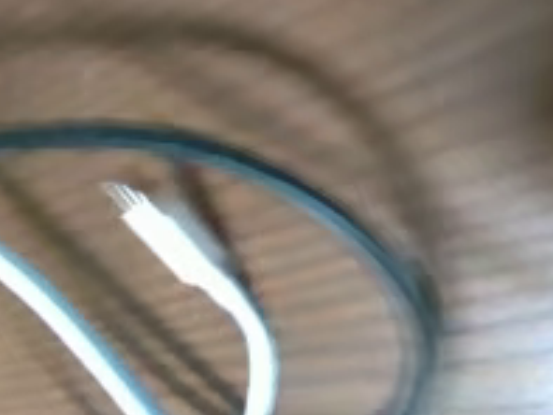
Find out if pixel (282, 295) is farther than 200mm from the camera
Write 1 for yes and 0 for no.
0
Let me know the depth of pixel (394, 29). Answer in millimetres. Just the number.
138
Pixel (178, 4) — depth? Answer in millimetres. Just the number.
160
